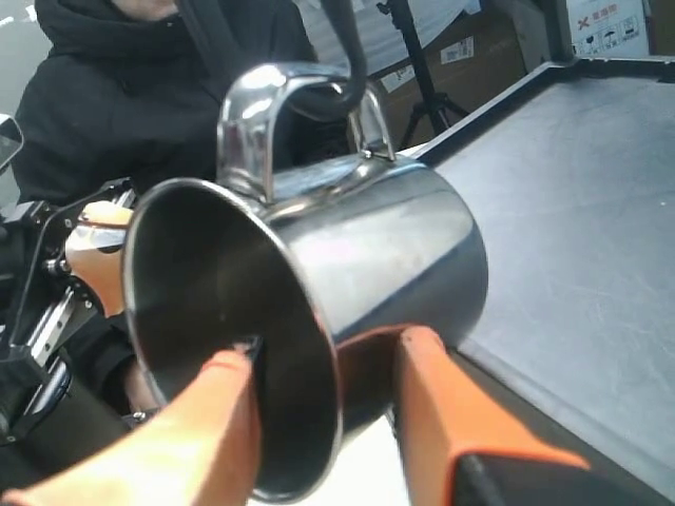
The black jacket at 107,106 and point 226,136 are 70 centimetres apart.
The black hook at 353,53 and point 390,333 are 6 centimetres apart.
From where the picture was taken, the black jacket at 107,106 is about 73 centimetres away.
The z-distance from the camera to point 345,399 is 11 centimetres.
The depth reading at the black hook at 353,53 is 12 centimetres.
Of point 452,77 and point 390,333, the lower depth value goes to point 390,333.
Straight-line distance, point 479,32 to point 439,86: 19 centimetres.
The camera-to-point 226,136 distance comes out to 11 centimetres.
